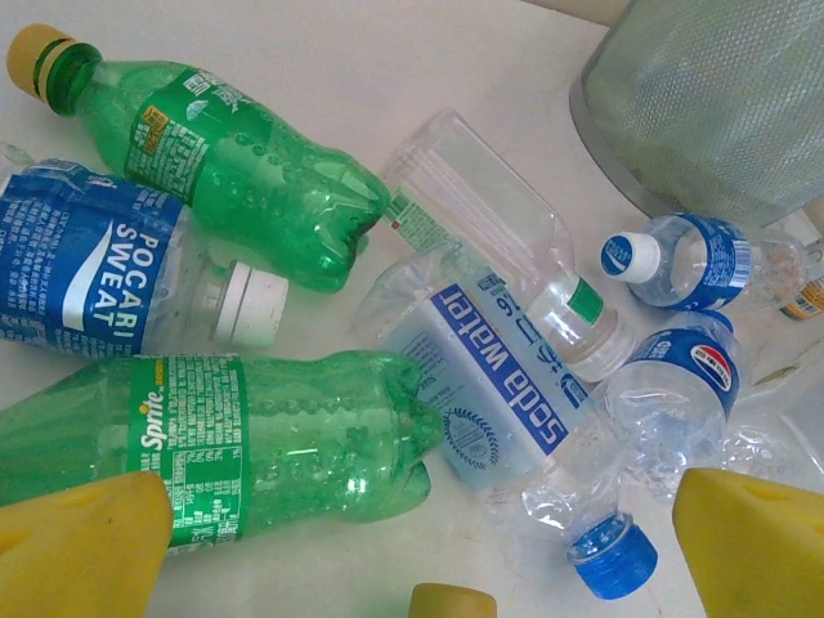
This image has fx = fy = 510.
State the lateral offset of the green bottle @ (x=259, y=444) with respect to the gripper tips.
From here, 4.6 cm left.
State the lateral offset of the Pocari bottle @ (x=110, y=273) with respect to the gripper tips.
From here, 9.4 cm left.
State the lateral offset of the yellow cap @ (x=433, y=599) with respect to the gripper tips.
From here, 0.5 cm right.
State the lateral offset of the green label @ (x=187, y=408) with respect to the gripper tips.
From here, 6.5 cm left.
How far vertically does the Pocari bottle @ (x=110, y=273) sit from the gripper's forward line, in the gripper's own frame?
Just 1.5 cm up.
